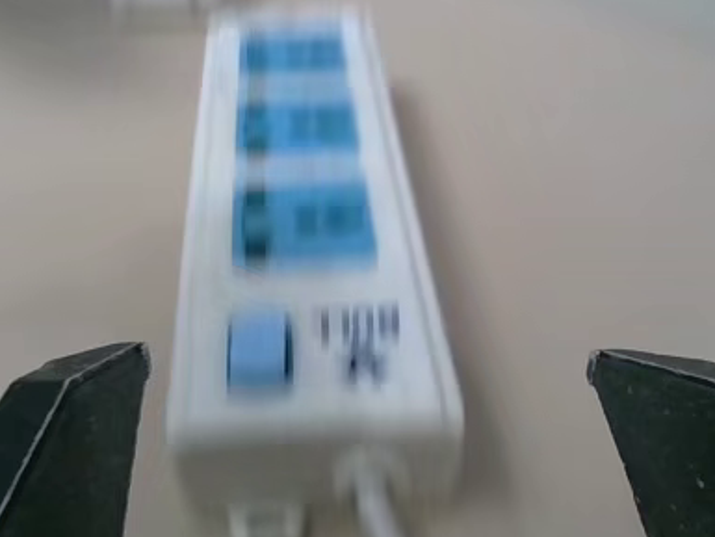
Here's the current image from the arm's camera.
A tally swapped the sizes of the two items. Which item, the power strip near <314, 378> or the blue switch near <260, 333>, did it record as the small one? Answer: The power strip
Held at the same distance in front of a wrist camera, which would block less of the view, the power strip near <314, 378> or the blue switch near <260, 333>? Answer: The blue switch
